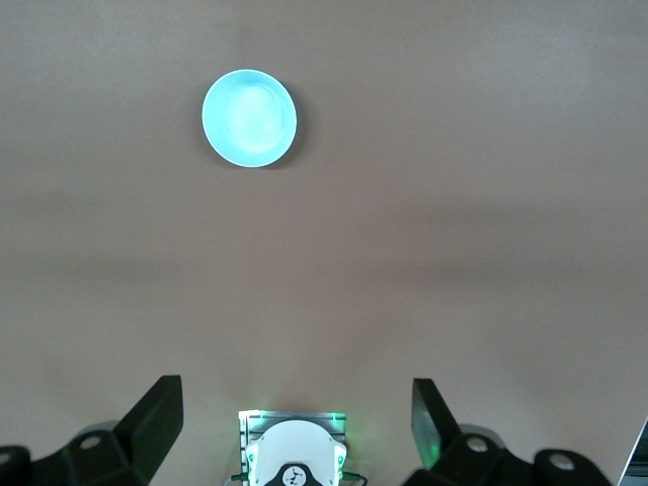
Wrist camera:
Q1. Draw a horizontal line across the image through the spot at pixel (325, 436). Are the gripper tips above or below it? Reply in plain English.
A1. The gripper tips appear above the spot at pixel (325, 436) in the image.

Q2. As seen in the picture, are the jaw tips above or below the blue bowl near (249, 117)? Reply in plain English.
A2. The jaw tips appear below the blue bowl near (249, 117) in the picture.

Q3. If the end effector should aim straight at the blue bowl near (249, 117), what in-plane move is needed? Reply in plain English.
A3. About 91 mm left and 189 mm up.

